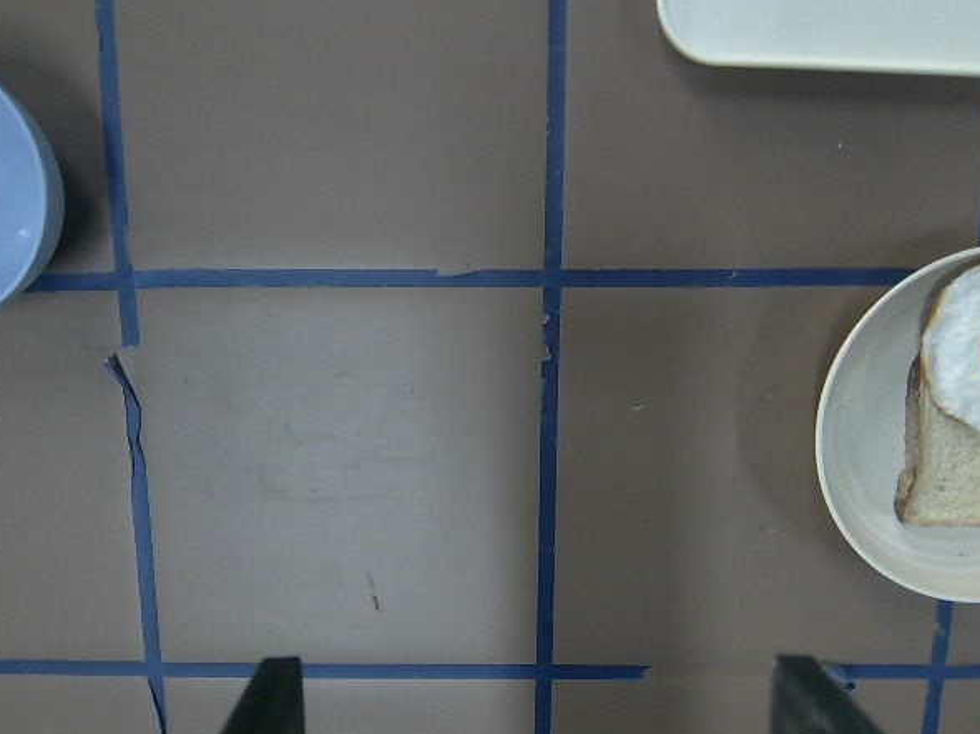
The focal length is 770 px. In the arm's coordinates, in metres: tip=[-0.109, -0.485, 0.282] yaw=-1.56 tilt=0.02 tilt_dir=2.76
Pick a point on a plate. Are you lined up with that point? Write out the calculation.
Plate: at (940, 562)
Spot straight below the gripper: (499, 435)
Error right in the image ≈ 0.256 m
Error up in the image ≈ -0.079 m
Image right, in the arm's axes = (cos(yaw), sin(yaw)) = (cos(-1.56), sin(-1.56)) = (0.011, -1.000)
Image up, in the arm's axes = (-sin(yaw), cos(yaw)) = (1.000, 0.011)
Move = error right × image right + error up × image up = 0.256 × (0.011, -1.000) + (-0.079) × (1.000, 0.011) = (-0.076, -0.257) m
New position = tip + move = (-0.109, -0.485) + (-0.076, -0.257) = (-0.185, -0.742) m
Distance to move = √((-0.076)² + (-0.257)²) = 0.268 m
Lined up (within 0.02 m)? 0.268 ≥ 0.02, so no
